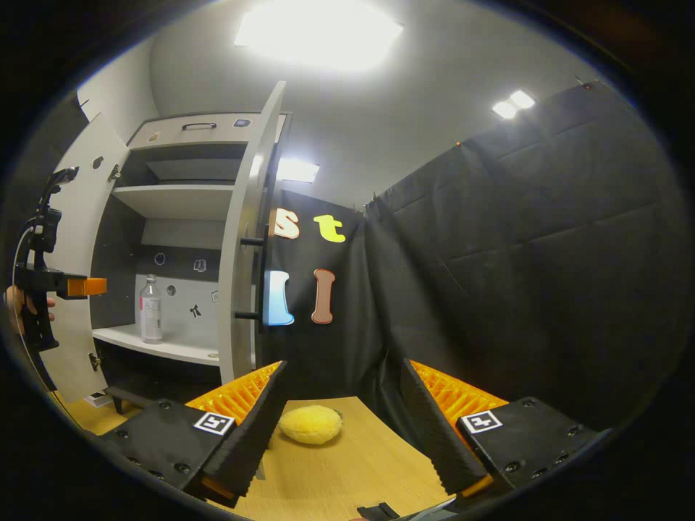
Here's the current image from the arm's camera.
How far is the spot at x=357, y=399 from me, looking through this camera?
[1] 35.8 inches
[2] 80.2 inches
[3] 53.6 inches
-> [1]
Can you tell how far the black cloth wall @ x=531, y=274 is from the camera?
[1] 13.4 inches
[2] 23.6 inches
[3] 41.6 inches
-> [2]
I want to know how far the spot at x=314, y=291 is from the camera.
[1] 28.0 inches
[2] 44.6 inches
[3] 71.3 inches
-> [2]
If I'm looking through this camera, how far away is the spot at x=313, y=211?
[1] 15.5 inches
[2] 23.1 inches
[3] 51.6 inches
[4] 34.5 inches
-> [3]
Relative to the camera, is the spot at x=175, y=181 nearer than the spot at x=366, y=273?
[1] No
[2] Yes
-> [2]
